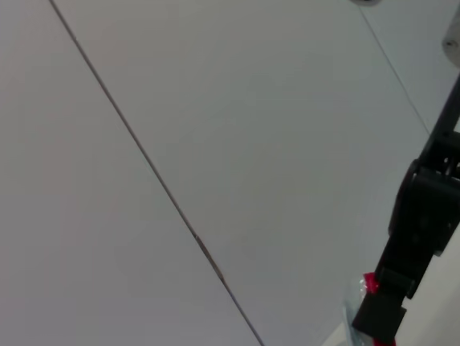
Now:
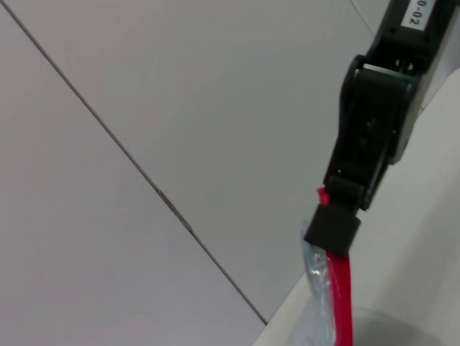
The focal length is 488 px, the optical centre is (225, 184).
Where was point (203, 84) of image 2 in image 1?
[245, 140]
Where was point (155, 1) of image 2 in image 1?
[210, 60]
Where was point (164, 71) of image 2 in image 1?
[210, 124]
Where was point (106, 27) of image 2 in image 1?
[163, 80]
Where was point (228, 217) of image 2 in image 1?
[255, 270]
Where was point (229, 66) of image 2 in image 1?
[271, 125]
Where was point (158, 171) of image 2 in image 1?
[194, 218]
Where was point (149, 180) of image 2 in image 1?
[185, 226]
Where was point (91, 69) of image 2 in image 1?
[144, 117]
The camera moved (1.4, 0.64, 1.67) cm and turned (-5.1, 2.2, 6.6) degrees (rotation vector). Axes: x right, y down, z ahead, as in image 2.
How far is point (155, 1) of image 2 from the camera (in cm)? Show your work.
Match in image 1: (210, 60)
Lens distortion: small
Corrected for the turn = (210, 60) rotated by (5.1, -2.2, -6.6) degrees = (173, 16)
Disparity in x = 173 - 155 = 18 px
Pixels from centre = 173 - 225 = -52 px
Depth = (focal length × move right - pixels from centre × move ahead) / disparity = (488 × 1.4 - (-52) × 1.67) / 18 = (683.2 - (-86.84)) / 18 = 770.04 / 18 = 42.8 cm
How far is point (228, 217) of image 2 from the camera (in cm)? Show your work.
Match in image 1: (255, 270)
Lens distortion: small
Corrected for the turn = (255, 270) rotated by (5.1, -2.2, -6.6) degrees = (243, 223)
Disparity in x = 243 - 228 = 15 px
Pixels from centre = 243 - 225 = 18 px
Depth = (focal length × move right - pixels from centre × move ahead) / disparity = (488 × 1.4 - 18 × 1.67) / 15 = (683.2 - 30.06) / 15 = 653.14 / 15 = 43.5 cm
